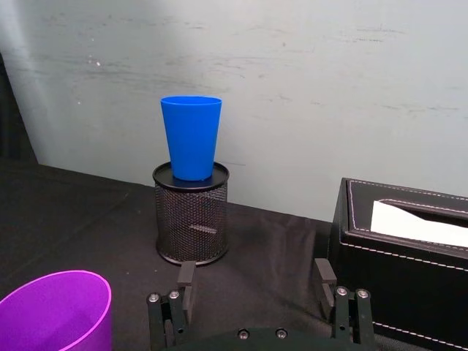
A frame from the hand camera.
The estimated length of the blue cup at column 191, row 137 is 9.6 centimetres.
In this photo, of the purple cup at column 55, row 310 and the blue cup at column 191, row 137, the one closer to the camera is the purple cup.
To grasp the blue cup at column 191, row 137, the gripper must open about 5.2 centimetres.
